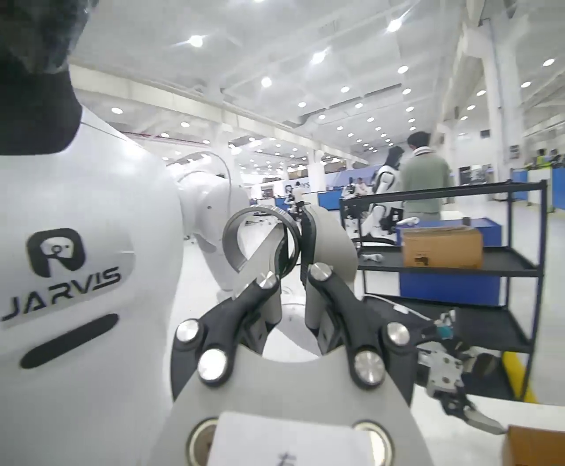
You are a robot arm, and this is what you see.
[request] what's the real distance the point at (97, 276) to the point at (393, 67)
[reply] The vector from the point at (97, 276) to the point at (393, 67) has a length of 634 cm.
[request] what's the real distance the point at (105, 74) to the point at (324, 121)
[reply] The vector from the point at (105, 74) to the point at (324, 121) has a length of 540 cm.
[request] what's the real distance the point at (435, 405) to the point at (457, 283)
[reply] The vector from the point at (435, 405) to the point at (457, 283) has a length of 112 cm.
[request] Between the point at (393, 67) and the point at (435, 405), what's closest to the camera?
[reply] Between the point at (393, 67) and the point at (435, 405), the one that comes first in depth is the point at (435, 405).
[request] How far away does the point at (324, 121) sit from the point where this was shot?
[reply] The scene depth at the point at (324, 121) is 655 cm.
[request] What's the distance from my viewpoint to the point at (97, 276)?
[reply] From the lens, the point at (97, 276) is about 16 cm away.
